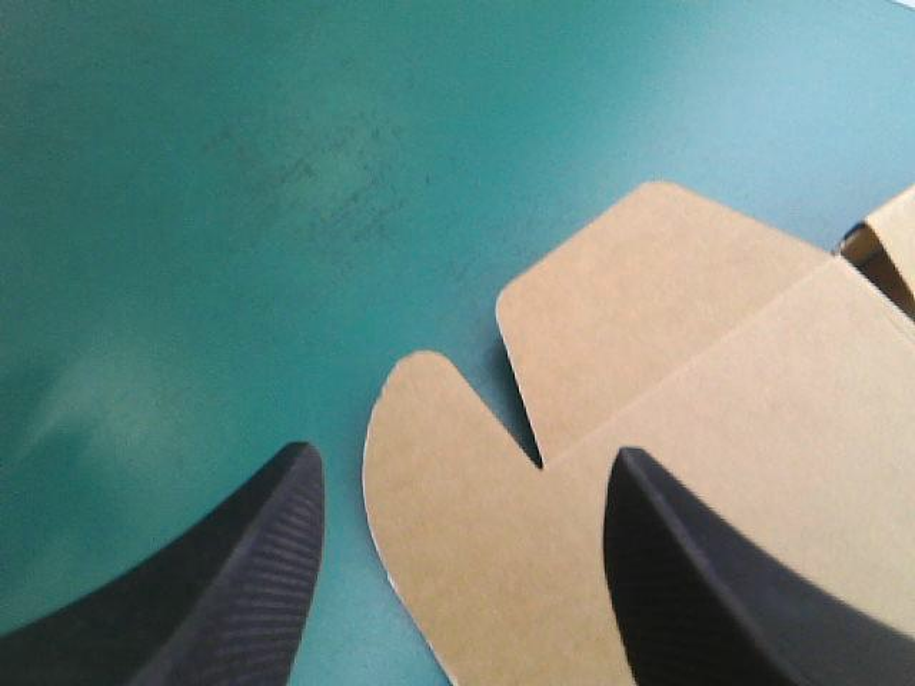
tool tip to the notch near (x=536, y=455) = 291 mm
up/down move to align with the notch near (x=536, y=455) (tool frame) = down 148 mm
